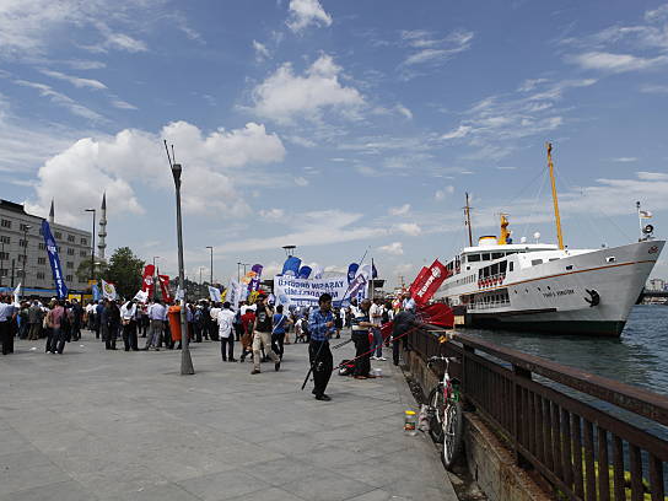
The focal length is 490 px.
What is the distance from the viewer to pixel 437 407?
6145 millimetres

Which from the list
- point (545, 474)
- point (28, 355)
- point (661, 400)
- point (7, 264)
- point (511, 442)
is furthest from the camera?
point (7, 264)

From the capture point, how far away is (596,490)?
114 inches

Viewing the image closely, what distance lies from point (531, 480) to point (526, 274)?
29.0m

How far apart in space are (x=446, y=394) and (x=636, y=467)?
349 cm

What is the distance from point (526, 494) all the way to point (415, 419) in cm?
373

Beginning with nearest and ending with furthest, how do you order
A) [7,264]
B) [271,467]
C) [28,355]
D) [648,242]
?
[271,467] < [28,355] < [648,242] < [7,264]

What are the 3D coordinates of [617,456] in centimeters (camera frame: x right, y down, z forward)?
(147, 107, 253)

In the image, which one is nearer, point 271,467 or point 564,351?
point 271,467

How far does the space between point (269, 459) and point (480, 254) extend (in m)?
38.2

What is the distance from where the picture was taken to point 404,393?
972 cm

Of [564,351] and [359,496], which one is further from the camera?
[564,351]

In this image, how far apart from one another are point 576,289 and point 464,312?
13345 mm

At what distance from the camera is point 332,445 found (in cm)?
592

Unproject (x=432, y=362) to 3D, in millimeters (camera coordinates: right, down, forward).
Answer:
(1629, 1851, 8094)

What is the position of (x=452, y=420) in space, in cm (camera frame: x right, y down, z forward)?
(130, 187, 540)

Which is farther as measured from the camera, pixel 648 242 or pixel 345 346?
pixel 648 242

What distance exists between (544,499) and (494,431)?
1710mm

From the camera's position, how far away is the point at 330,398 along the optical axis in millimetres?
8902

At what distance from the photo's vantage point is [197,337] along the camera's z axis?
23.1 metres

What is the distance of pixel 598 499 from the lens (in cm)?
284

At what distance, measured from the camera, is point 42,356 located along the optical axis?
16.0 m

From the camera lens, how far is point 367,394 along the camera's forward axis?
947cm
